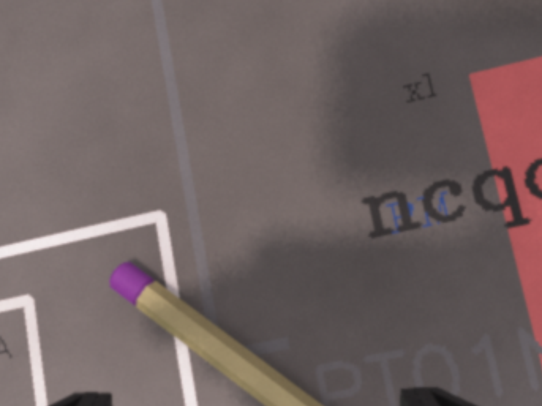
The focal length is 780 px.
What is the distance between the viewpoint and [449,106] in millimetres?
213

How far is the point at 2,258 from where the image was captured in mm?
226

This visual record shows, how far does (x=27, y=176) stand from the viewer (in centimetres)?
23.0

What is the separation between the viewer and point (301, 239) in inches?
8.35

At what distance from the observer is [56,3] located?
24.1cm

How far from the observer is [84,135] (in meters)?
0.230

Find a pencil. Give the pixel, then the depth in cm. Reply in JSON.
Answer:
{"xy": [269, 387], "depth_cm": 19.6}

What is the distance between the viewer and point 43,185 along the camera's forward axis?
229 mm

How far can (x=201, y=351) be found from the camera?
203 mm
